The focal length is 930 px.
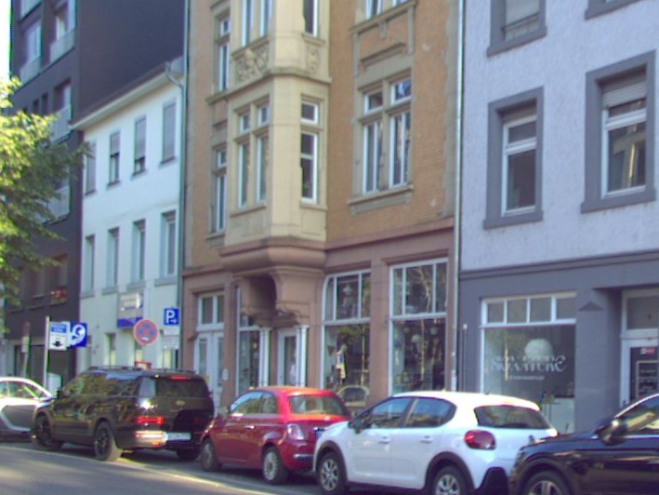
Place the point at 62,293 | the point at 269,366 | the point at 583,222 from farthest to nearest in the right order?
the point at 62,293
the point at 269,366
the point at 583,222

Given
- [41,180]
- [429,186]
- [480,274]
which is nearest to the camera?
[480,274]

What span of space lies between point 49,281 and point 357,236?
778 inches

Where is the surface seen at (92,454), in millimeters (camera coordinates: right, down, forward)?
(-4308, 3711, 17452)

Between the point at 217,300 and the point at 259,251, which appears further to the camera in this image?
the point at 217,300

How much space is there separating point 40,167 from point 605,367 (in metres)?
18.5

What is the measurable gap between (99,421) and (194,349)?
8981 millimetres

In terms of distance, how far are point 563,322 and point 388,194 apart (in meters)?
5.37

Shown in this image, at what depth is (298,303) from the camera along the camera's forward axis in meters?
21.0

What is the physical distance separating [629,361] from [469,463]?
17.4 ft

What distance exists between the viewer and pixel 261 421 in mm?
14563

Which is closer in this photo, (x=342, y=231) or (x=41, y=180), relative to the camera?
(x=342, y=231)

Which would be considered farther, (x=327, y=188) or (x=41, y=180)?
(x=41, y=180)

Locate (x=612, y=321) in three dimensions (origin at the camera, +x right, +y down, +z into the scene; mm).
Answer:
(4531, 1125, 14417)

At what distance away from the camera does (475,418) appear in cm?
1069

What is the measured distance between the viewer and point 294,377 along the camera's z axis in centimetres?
2105

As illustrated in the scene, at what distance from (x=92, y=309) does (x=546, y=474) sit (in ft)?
85.2

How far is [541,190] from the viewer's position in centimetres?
1822

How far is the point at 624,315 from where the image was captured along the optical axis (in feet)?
47.6

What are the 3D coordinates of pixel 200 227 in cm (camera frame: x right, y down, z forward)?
(-346, -48, 2650)

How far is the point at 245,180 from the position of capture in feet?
74.9

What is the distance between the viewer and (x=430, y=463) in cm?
1071

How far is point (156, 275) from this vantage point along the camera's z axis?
94.7 ft
